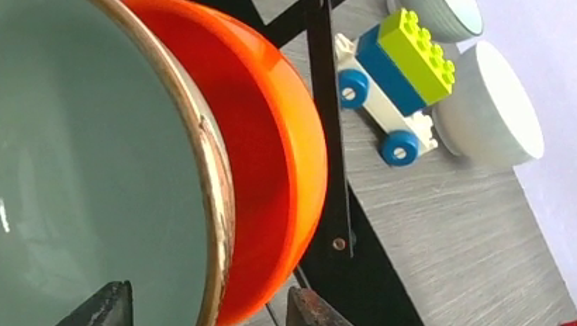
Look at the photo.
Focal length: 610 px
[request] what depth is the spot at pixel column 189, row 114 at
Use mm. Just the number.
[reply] 123
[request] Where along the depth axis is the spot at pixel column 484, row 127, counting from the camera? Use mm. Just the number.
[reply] 557
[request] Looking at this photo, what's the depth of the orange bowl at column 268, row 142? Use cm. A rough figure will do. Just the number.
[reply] 17
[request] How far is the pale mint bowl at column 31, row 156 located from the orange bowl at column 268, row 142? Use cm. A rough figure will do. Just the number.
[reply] 7
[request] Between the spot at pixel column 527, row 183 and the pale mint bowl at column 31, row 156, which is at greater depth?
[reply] spot at pixel column 527, row 183
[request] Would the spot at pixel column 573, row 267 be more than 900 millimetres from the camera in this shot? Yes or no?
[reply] no
